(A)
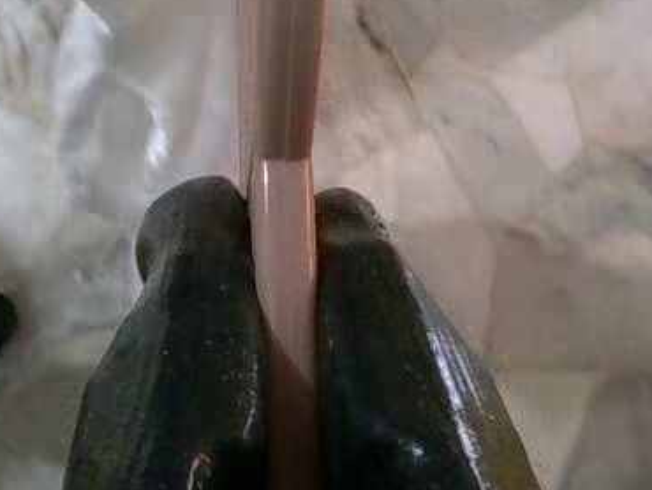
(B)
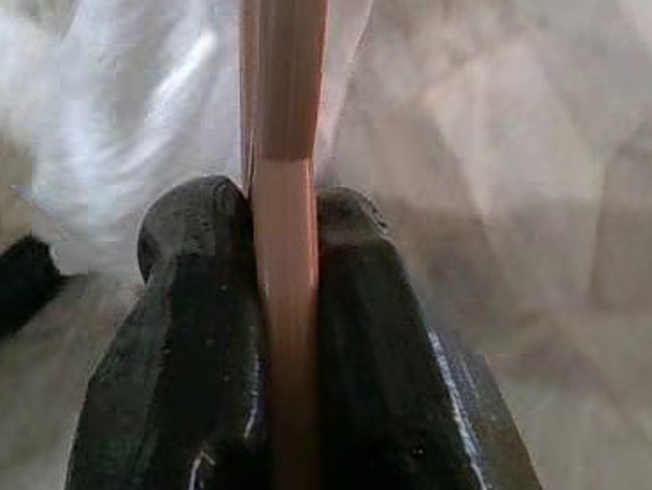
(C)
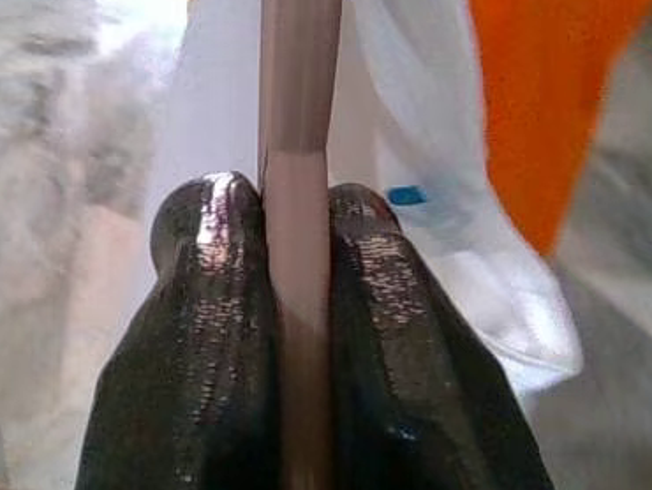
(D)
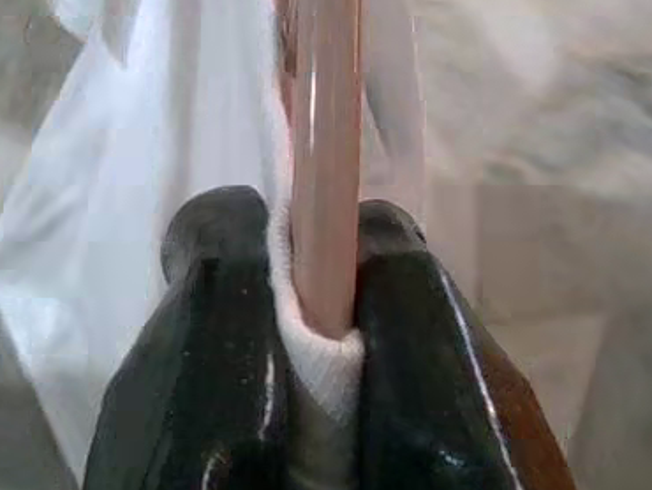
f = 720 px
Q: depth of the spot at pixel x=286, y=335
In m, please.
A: The distance from the camera to the spot at pixel x=286, y=335 is 0.064 m.
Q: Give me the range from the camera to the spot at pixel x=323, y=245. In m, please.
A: The camera depth at the spot at pixel x=323, y=245 is 0.069 m.
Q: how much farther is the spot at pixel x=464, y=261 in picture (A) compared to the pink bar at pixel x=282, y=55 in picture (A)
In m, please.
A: The distance from the camera to the spot at pixel x=464, y=261 in picture (A) exceeds that to the pink bar at pixel x=282, y=55 in picture (A) by 0.835 m.
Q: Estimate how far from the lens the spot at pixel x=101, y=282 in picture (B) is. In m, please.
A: The z-distance from the camera to the spot at pixel x=101, y=282 in picture (B) is 0.700 m.
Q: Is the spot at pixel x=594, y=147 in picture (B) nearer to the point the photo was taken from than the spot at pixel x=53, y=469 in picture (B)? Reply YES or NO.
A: NO
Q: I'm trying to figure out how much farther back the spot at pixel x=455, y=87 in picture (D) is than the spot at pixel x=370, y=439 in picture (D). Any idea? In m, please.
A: How much farther the spot at pixel x=455, y=87 in picture (D) is than the spot at pixel x=370, y=439 in picture (D) from the camera: 0.793 m.
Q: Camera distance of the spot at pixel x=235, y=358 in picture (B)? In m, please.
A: The image puts the spot at pixel x=235, y=358 in picture (B) at a depth of 0.061 m.
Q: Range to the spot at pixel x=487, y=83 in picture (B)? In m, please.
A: The spot at pixel x=487, y=83 in picture (B) sits 0.824 m from the camera.
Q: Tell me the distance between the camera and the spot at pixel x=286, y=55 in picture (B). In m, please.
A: The z-distance from the camera to the spot at pixel x=286, y=55 in picture (B) is 0.069 m.
